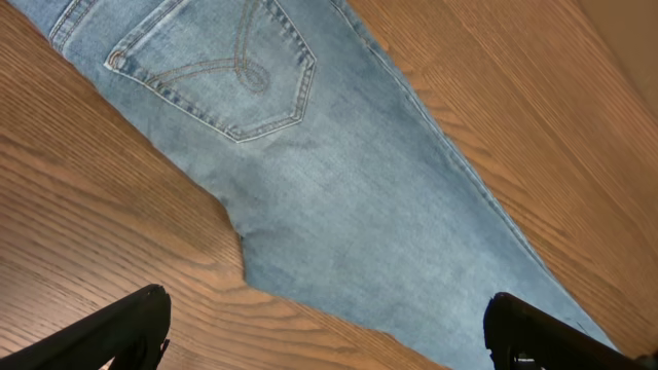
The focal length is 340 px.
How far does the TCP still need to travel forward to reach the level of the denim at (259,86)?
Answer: Approximately 253 millimeters
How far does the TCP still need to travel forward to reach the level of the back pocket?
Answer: Approximately 251 millimeters
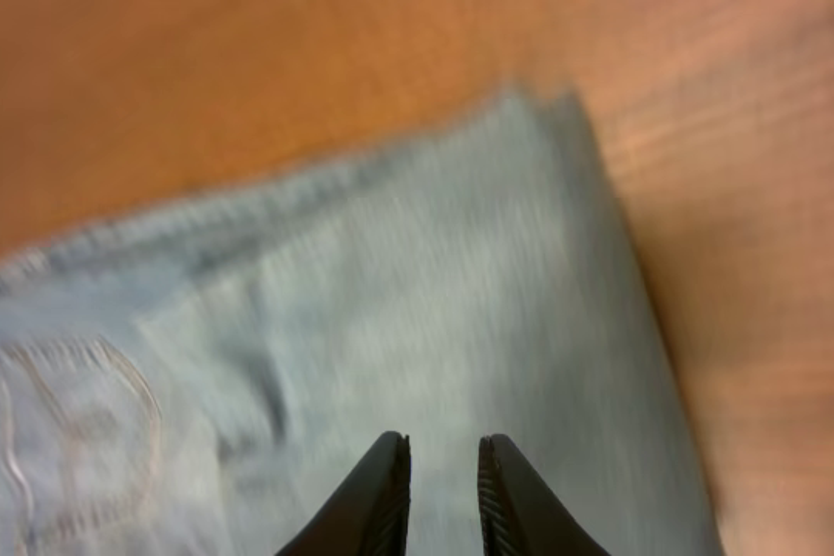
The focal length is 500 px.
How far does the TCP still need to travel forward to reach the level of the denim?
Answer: Approximately 137 millimeters
